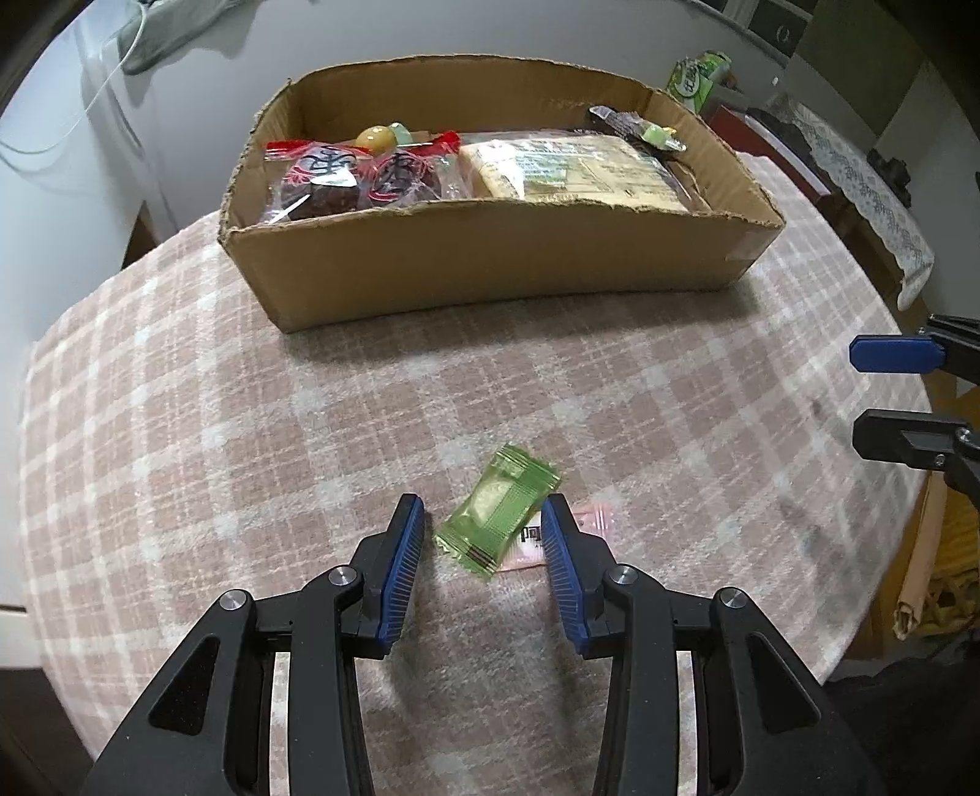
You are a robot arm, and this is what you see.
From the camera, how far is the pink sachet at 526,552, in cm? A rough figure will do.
Around 12cm
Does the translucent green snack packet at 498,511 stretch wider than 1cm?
Yes
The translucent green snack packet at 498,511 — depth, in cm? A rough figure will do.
Around 13cm
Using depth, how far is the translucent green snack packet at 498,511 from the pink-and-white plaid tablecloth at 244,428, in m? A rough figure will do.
Around 0.11m
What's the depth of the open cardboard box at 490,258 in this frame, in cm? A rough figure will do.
Around 13cm
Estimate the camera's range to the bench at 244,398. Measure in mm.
Around 136mm
